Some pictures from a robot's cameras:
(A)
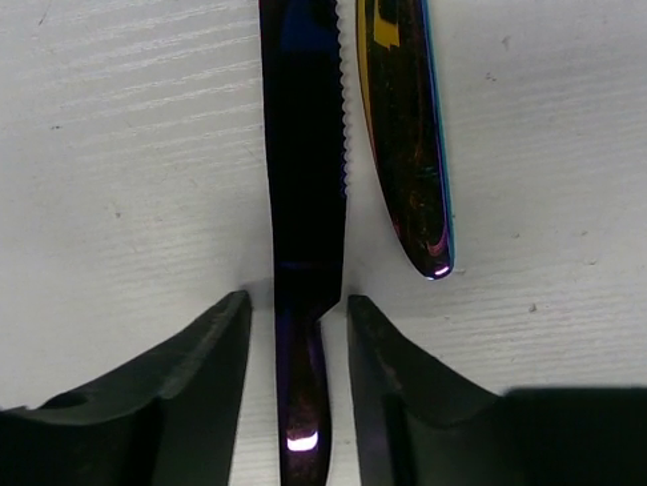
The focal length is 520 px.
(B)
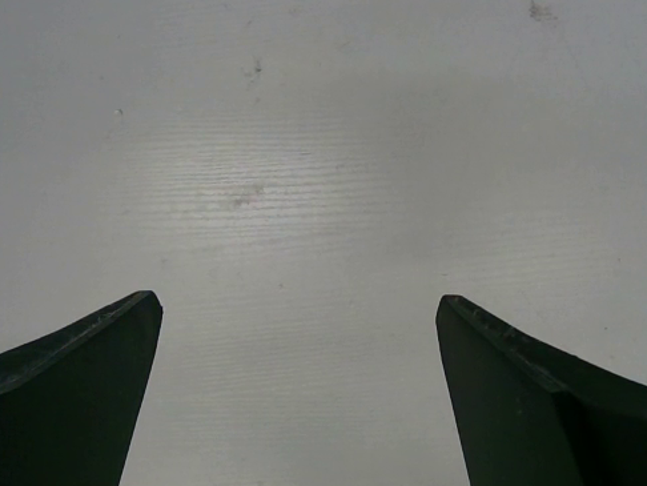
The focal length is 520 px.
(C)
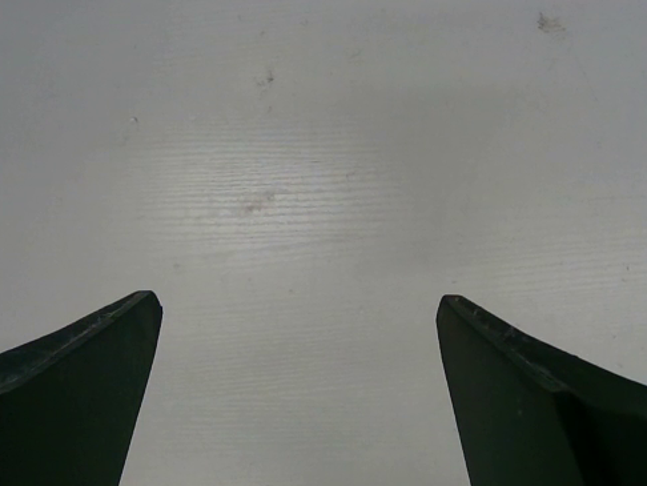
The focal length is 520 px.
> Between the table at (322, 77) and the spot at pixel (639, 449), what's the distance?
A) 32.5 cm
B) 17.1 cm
A
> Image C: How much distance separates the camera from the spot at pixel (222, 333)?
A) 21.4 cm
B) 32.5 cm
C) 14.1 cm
B
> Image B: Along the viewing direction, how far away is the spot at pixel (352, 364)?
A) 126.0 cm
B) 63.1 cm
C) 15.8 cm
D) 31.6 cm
D
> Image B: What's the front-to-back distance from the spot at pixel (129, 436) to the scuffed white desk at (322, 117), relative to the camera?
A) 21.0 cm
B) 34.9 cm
A
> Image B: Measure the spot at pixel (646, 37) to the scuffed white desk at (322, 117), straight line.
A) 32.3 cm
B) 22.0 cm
B
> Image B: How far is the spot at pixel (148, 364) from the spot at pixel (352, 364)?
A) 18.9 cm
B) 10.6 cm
A
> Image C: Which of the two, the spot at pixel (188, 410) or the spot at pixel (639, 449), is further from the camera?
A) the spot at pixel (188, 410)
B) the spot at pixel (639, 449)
A
